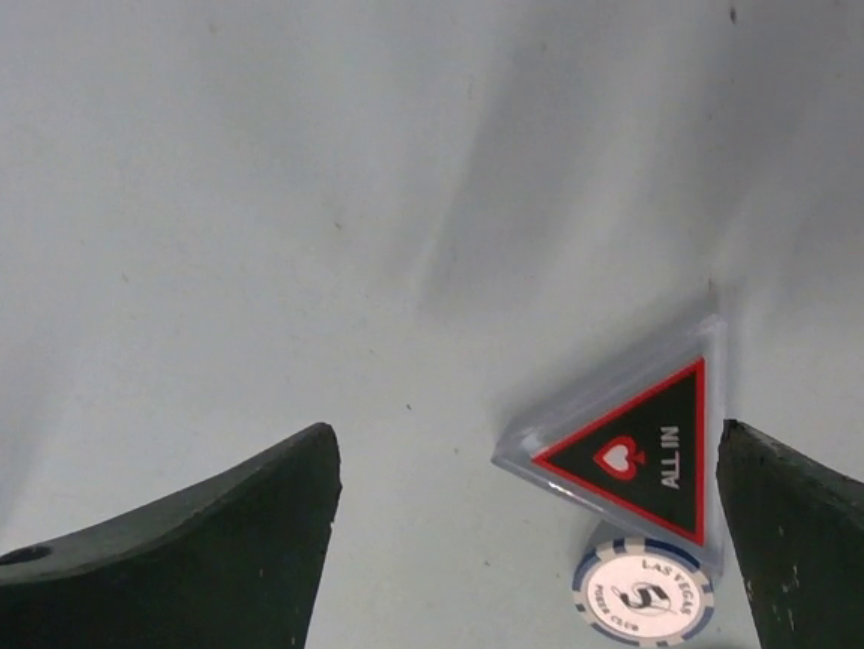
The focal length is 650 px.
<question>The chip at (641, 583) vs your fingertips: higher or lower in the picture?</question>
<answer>Lower.</answer>
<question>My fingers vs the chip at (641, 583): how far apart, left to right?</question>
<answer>Right 3.3 centimeters.</answer>
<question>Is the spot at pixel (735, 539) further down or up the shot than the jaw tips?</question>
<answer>Down.</answer>
